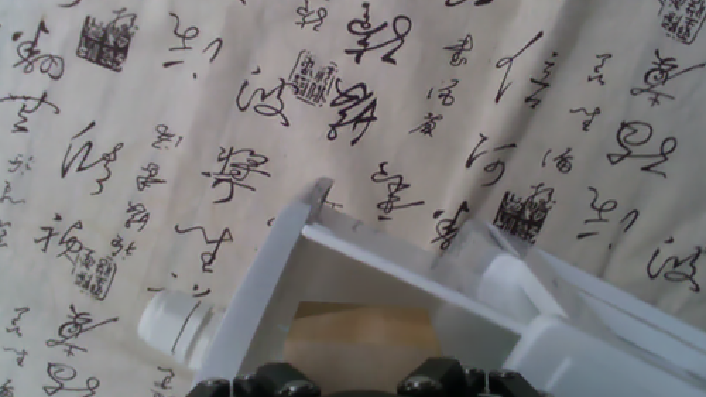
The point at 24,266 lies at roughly 17.8 inches from the camera.
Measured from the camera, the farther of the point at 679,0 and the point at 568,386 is the point at 679,0.
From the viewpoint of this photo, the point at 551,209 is 16.8 inches away.
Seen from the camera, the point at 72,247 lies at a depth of 17.6 inches.
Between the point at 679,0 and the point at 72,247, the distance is 17.1 inches.
